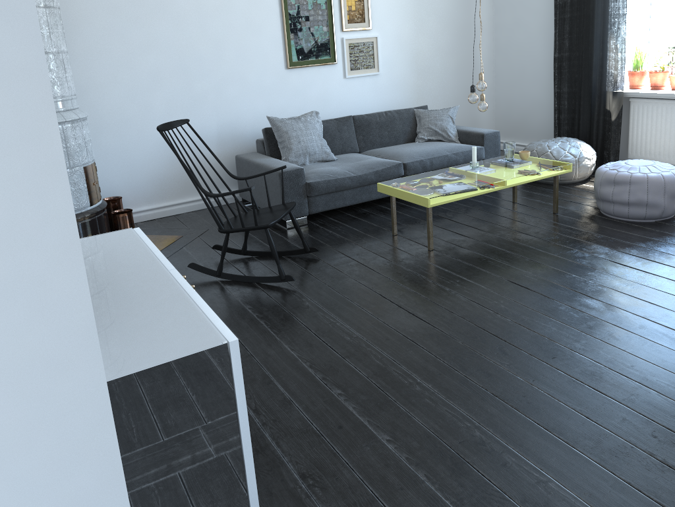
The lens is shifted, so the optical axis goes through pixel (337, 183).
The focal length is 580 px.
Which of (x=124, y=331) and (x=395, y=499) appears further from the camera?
(x=124, y=331)

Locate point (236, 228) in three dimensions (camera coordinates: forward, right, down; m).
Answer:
(3.61, -0.62, 0.28)

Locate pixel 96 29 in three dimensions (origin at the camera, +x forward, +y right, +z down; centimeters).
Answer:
(477, -198, -127)

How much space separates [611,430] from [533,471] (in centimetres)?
38

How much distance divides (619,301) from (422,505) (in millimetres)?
1778

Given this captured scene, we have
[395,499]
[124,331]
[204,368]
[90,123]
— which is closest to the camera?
[204,368]

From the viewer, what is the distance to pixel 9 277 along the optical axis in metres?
0.53

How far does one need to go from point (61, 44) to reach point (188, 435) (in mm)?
3636

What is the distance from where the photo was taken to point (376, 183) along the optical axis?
16.5 ft

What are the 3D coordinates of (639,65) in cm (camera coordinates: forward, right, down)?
(565, 293, -115)

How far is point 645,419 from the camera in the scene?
2.14m

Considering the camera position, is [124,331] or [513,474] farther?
[124,331]

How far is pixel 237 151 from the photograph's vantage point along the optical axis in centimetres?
557

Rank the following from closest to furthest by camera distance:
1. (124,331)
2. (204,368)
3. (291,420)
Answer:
(204,368), (291,420), (124,331)

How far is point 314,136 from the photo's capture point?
5.19 meters

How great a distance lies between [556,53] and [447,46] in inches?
46.8

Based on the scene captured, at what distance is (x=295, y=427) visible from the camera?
225 cm

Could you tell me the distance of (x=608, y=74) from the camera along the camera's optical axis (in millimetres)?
5577

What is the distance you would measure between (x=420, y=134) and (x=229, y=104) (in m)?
1.93

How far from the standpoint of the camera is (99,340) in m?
8.43

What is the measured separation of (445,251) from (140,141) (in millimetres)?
2841

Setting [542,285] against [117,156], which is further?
[117,156]

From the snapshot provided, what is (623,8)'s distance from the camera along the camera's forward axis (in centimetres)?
534
